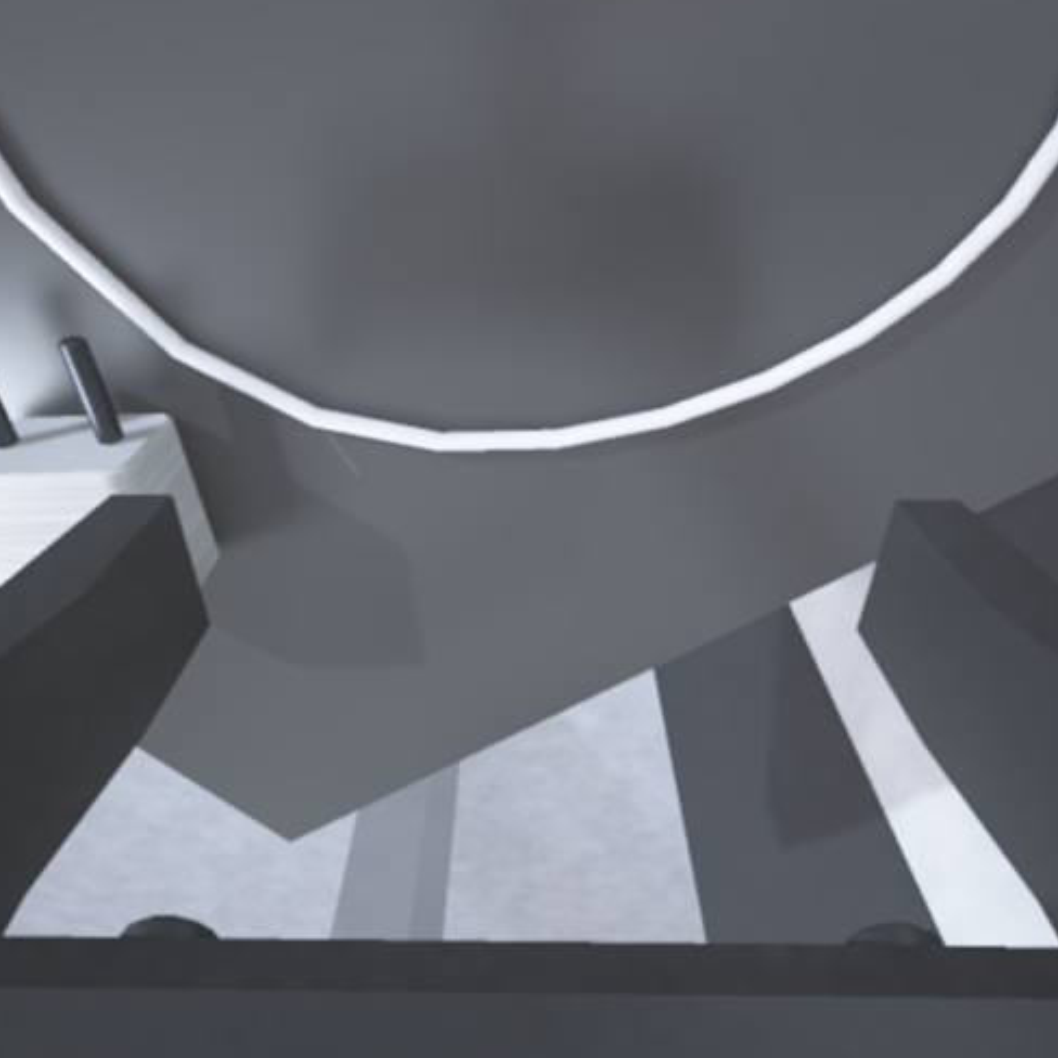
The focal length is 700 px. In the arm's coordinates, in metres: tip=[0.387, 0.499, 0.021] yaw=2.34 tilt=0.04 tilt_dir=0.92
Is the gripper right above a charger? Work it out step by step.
Charger: pixel (61, 467)
Where the gripper would land: (532, 409)
Offset right in the image ≈ -0.078 m
Offset up in the image ≈ -0.001 m
Image right, in the arm's axes = (cos(yaw), sin(yaw)) = (cos(2.34), sin(2.34)) = (-0.696, 0.718)
Image up, in the arm's axes = (-sin(yaw), cos(yaw)) = (-0.718, -0.696)
Move = offset right · image right + offset up · image up = -0.078 · (-0.696, 0.718) + (-0.001) · (-0.718, -0.696) = (0.055, -0.055) m
Target = tip + move = (0.387, 0.499) + (0.055, -0.055) = (0.442, 0.444) m
Distance to move = √(0.055² + (-0.055)²) = 0.078 m
Lined up (within 0.02 m)? 0.078 ≥ 0.02, so no
